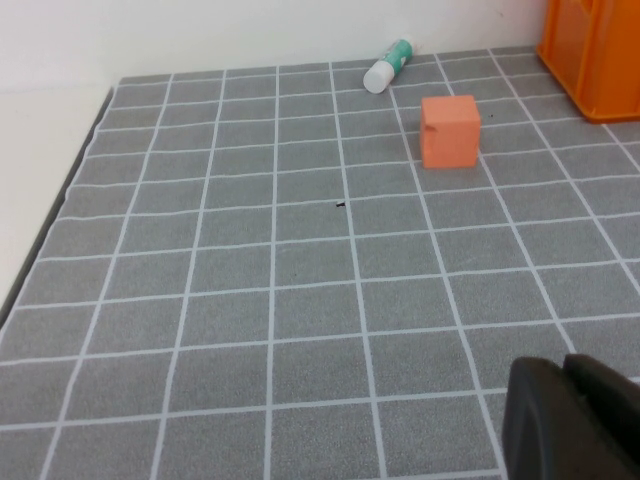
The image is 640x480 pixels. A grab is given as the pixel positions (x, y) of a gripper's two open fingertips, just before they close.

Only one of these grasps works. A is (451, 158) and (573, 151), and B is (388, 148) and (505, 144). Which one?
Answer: B

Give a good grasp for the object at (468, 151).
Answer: [[404, 147], [487, 142]]

